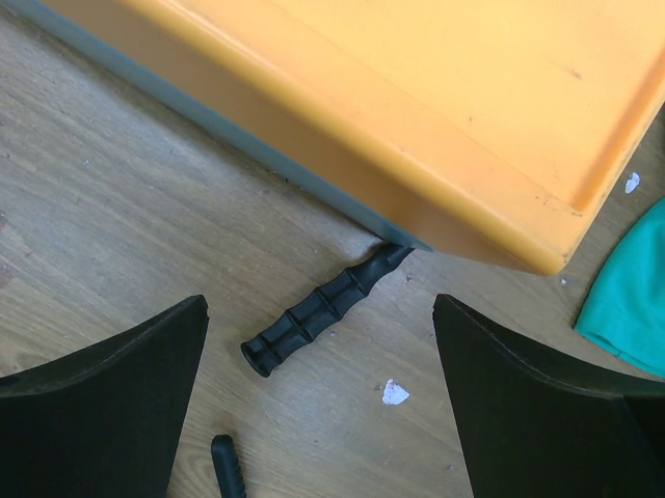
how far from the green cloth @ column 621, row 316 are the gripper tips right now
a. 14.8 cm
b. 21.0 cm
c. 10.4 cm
b.
